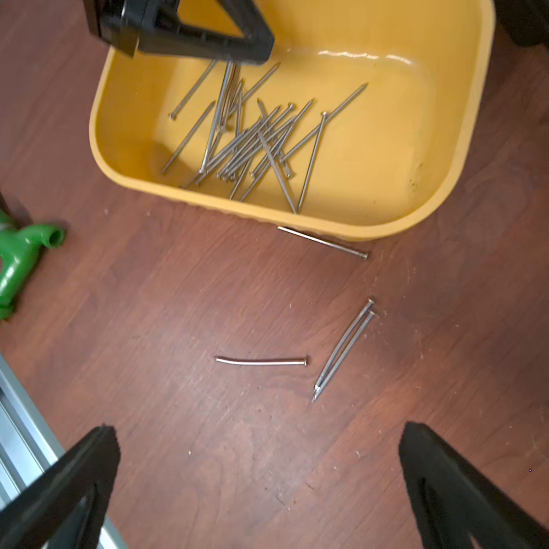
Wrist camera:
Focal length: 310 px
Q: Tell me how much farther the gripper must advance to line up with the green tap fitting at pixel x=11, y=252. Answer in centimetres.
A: Approx. 19.7 cm.
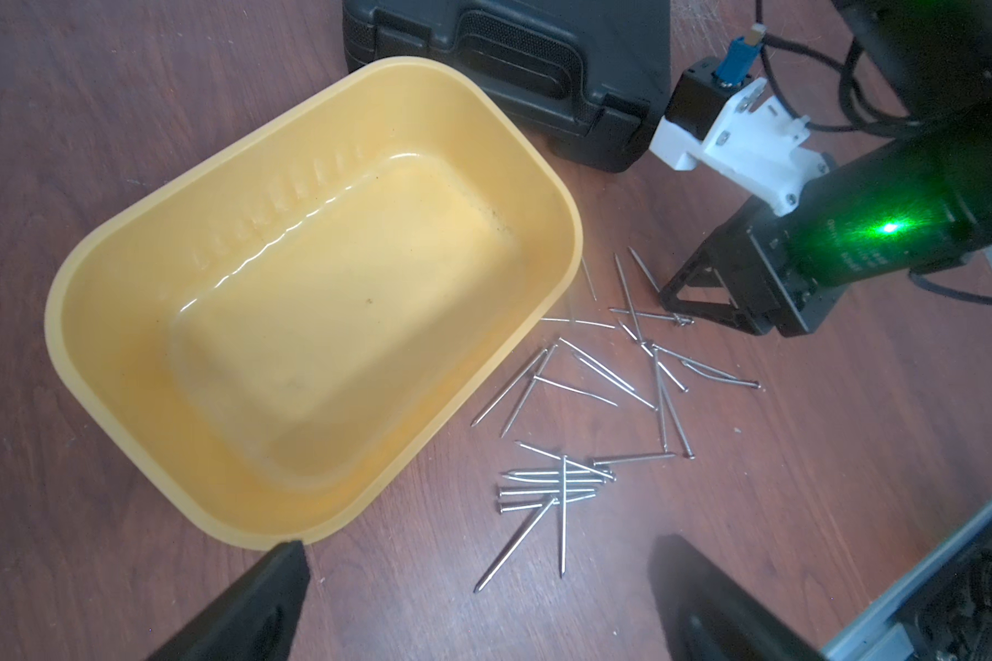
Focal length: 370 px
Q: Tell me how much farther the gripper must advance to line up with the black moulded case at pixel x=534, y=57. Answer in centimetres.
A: Approx. 26.3 cm.
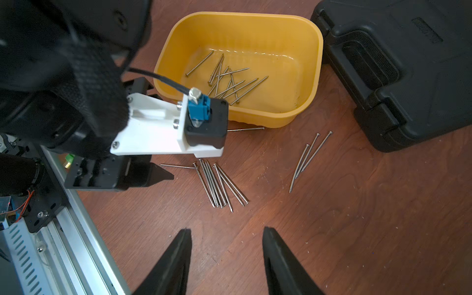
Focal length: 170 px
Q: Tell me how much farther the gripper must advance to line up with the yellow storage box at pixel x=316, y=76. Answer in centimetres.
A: Approx. 16.9 cm.
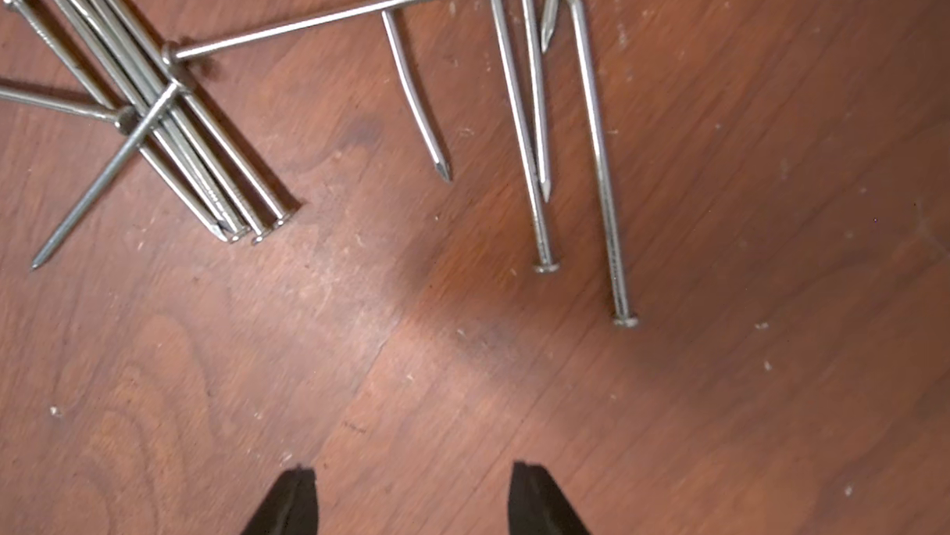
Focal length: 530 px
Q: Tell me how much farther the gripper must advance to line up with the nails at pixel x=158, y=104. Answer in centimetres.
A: Approx. 6.0 cm.
